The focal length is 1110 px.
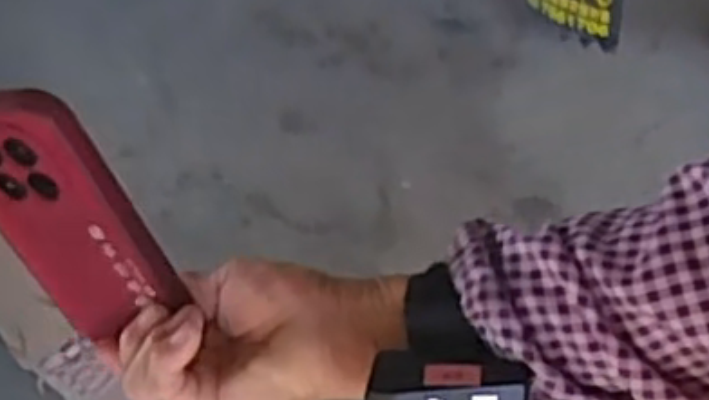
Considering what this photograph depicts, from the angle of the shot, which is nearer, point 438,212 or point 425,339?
point 425,339

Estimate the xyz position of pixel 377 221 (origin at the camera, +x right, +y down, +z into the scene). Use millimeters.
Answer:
(36, 33, 1709)

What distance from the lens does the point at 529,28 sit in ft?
5.852

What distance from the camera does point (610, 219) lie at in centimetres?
48.6

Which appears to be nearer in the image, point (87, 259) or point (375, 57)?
point (87, 259)

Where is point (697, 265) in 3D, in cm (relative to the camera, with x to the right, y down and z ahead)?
(13.8, 2.6, 43.7)

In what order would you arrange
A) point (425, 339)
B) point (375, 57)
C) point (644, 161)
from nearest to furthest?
point (425, 339) < point (644, 161) < point (375, 57)

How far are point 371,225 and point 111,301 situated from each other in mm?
1141

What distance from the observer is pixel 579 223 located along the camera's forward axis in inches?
19.36

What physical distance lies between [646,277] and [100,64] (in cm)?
150.2

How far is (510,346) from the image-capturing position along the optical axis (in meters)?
0.476

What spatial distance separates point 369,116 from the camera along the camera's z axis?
1.754 meters

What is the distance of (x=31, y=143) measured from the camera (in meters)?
0.498

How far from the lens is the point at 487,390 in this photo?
1.547 feet

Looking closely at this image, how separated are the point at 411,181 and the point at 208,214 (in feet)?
1.028

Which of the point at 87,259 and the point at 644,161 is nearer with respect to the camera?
the point at 87,259

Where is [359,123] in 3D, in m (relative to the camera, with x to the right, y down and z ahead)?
(0.008, -0.120, 1.746)

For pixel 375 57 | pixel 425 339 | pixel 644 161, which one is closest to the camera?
pixel 425 339

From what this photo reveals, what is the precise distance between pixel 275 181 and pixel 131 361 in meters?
1.167

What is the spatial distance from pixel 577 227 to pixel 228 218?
48.78 inches

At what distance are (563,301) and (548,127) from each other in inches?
50.48

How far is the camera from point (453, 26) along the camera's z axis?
1.843 m

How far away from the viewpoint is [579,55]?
175.6cm
